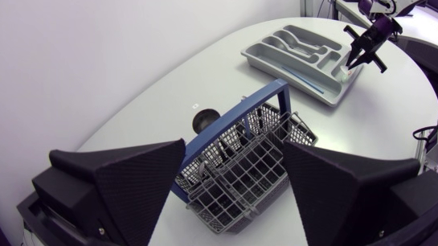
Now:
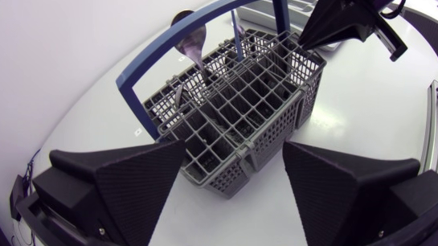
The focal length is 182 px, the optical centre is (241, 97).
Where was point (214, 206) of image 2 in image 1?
[226, 238]
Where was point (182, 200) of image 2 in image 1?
[200, 233]
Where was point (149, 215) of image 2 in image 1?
on the gripper
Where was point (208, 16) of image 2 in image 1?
[225, 128]
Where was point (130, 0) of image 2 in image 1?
[145, 40]
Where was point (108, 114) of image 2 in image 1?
hidden
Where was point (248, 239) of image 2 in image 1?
out of view
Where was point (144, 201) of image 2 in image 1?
on the gripper
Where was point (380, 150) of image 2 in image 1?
hidden
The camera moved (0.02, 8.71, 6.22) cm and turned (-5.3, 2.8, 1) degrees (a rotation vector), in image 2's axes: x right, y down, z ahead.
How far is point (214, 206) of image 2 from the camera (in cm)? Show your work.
Match in image 1: (226, 238)
Lens distortion: too large to triangulate
Depth by eye ≈ 23.7 cm
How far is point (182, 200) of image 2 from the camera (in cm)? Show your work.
Match in image 1: (200, 233)
Lens distortion: too large to triangulate
Depth by eye ≈ 24.7 cm
